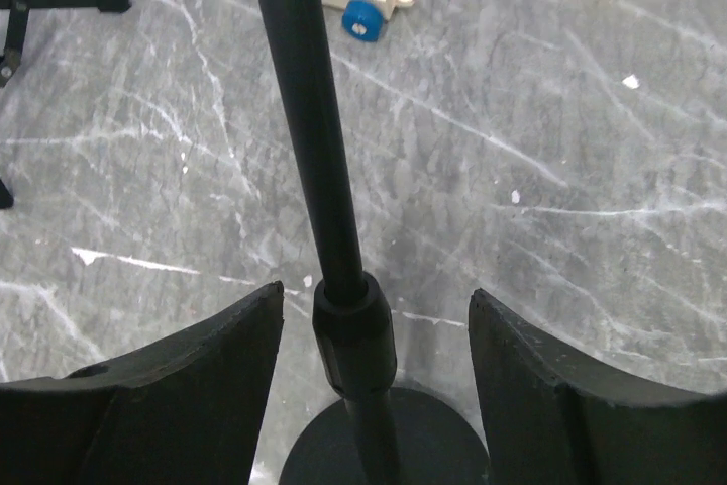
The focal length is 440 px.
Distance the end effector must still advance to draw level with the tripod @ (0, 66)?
0.215 m
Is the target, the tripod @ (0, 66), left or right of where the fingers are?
Left
